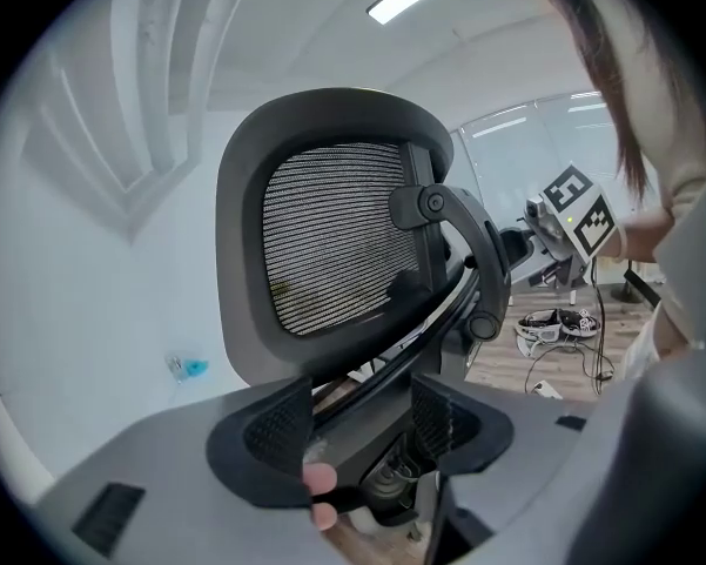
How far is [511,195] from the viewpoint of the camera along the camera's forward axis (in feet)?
5.450

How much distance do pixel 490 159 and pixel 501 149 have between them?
19.9 cm

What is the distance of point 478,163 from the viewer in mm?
1740

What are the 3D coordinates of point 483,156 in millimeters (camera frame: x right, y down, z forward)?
(1661, -1625, 1674)

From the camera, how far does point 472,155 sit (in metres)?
1.740

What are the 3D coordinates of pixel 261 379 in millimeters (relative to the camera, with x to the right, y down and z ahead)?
(-58, 61, 96)

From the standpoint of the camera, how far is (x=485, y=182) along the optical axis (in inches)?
70.14

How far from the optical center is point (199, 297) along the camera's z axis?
854 mm

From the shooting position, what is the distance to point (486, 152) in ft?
5.335

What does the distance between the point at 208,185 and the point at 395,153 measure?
4.334 feet

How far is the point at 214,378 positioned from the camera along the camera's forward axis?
2.766 ft

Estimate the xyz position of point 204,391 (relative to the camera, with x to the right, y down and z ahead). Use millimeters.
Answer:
(-900, 659, 790)

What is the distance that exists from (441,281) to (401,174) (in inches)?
3.38

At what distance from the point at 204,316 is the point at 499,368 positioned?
6.531ft

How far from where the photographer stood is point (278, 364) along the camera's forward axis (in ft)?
0.309

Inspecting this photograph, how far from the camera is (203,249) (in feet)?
2.884
